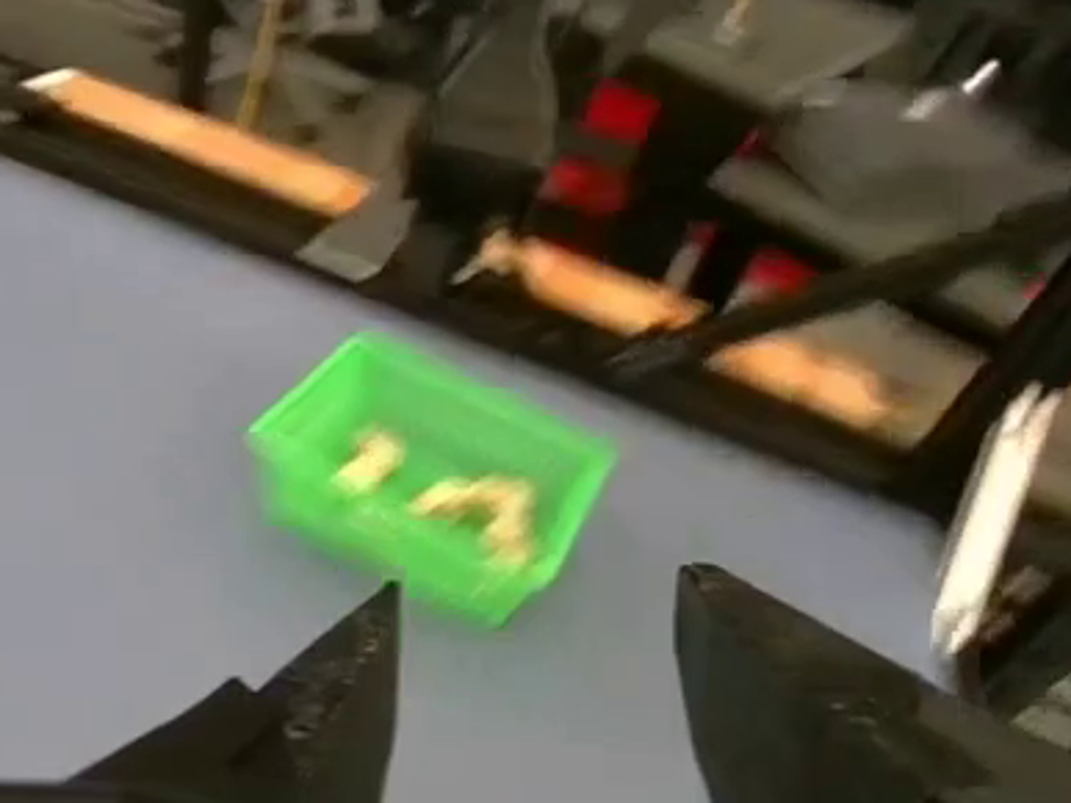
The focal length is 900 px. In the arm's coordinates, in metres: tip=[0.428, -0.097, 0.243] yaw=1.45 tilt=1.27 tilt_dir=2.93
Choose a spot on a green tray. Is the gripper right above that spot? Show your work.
Green tray: at (433, 477)
Spot straight below the gripper: below the image
Offset right in the image ≈ 0.052 m
Offset up in the image ≈ 0.310 m
Image right, in the arm's axes = (cos(yaw), sin(yaw)) = (cos(1.45), sin(1.45)) = (0.121, 0.993)
Image up, in the arm's axes = (-sin(yaw), cos(yaw)) = (-0.993, 0.121)
Move = offset right · image right + offset up · image up = 0.052 · (0.121, 0.993) + 0.310 · (-0.993, 0.121) = (-0.302, 0.089) m
New position = tip + move = (0.428, -0.097) + (-0.302, 0.089) = (0.126, -0.008) m
Distance to move = √((-0.302)² + 0.089²) = 0.315 m
Lined up (within 0.02 m)? 0.315 ≥ 0.02, so no
